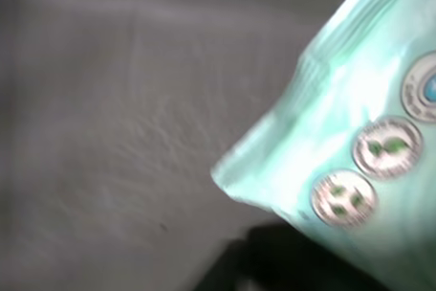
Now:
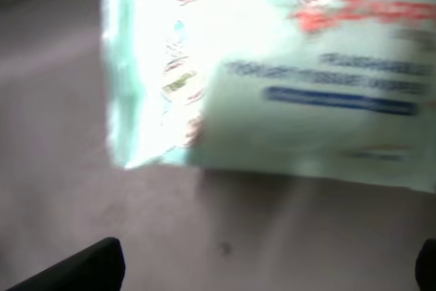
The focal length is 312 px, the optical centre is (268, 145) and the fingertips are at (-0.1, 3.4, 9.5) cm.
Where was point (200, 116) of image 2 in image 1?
[373, 199]
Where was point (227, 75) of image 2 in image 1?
out of view
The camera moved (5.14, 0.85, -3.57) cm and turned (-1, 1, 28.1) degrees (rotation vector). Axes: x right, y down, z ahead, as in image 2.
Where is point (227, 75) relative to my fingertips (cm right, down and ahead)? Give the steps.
Same point in image 1: out of view, so can't triangulate
Estimated depth ≈ 9.6 cm
Right of the camera = (x - centre x) * depth / focal length = (227 - 268) * 9.6 / 312 = -1.3 cm
Down from the camera = (y - centre y) * depth / focal length = (75 - 145) * 9.6 / 312 = -2.2 cm
From the fingertips = (right, down, depth) - fingertips = (-1.3, -2.2, 9.6) - (-0.1, 3.4, 9.5) = (-1.2, -5.6, 0.1) cm
Between the fingers? no
